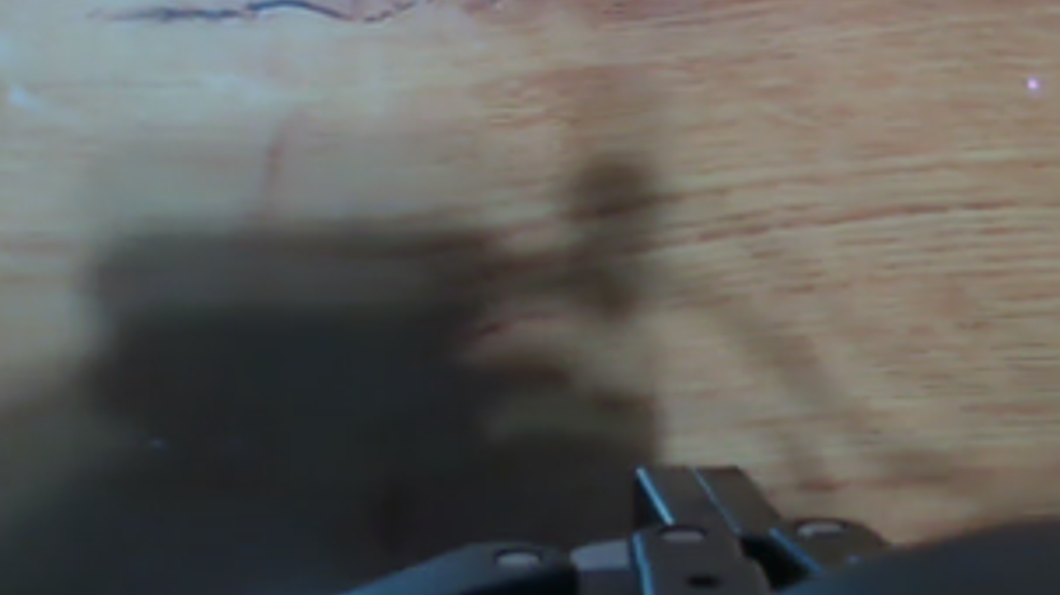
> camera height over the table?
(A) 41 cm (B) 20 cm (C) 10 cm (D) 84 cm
A
